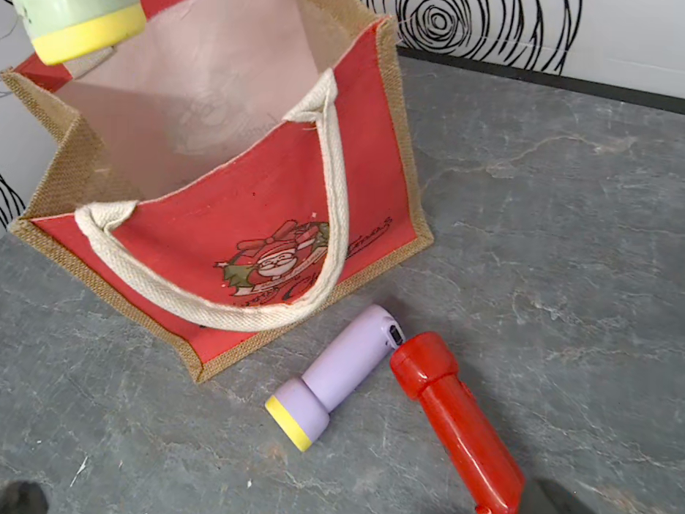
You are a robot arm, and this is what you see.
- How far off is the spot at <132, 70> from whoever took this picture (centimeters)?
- 39.7 cm
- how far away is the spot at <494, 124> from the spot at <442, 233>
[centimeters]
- 13.4 cm
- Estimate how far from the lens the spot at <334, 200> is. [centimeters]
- 29.5 cm
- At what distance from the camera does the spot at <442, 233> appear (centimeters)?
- 47.3 cm
